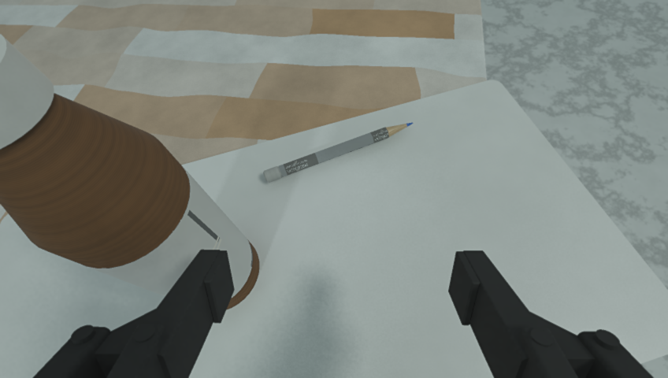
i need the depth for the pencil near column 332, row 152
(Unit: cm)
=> ~24.2 cm
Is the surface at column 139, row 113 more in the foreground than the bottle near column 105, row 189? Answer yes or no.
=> no
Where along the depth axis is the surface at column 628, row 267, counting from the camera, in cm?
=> ~19.2 cm
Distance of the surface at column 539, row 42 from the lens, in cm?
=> ~150.2 cm
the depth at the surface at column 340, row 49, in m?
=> ~0.318 m
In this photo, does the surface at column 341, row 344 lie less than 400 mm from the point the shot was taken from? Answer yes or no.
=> yes
